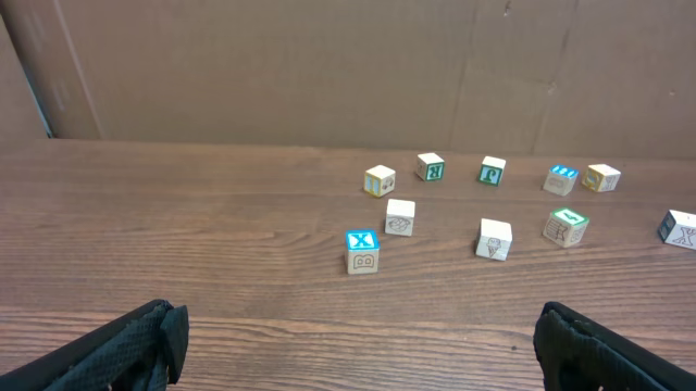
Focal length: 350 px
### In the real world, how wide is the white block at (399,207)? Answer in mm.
About 31 millimetres across.

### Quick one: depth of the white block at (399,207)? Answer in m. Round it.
The depth is 0.40 metres.

